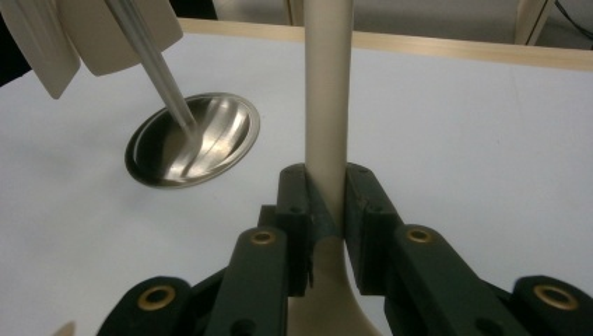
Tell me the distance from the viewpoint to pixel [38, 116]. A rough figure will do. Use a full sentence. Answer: In camera coordinates, pixel [38, 116] has a depth of 16 in.
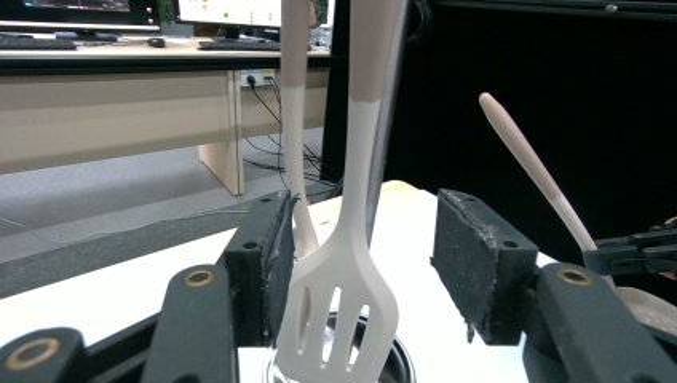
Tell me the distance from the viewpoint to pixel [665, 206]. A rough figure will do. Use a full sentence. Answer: In camera coordinates, pixel [665, 206] has a depth of 36 in.
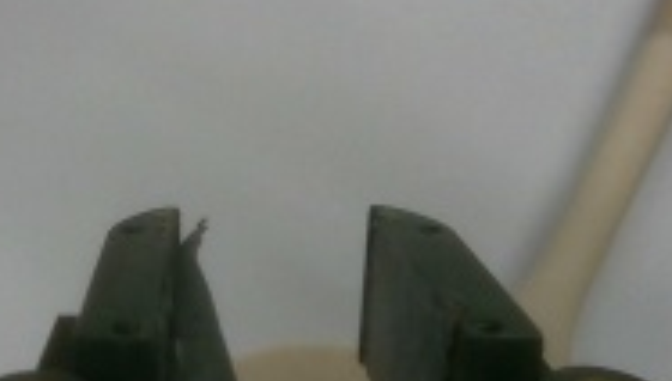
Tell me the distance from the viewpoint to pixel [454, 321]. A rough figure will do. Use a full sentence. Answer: In camera coordinates, pixel [454, 321] has a depth of 3 in.
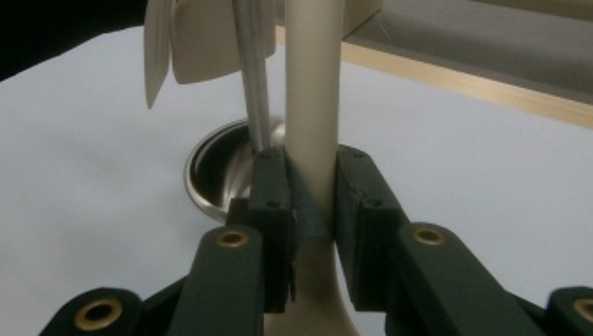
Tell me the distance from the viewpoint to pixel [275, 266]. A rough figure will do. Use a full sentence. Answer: In camera coordinates, pixel [275, 266] has a depth of 3 in.
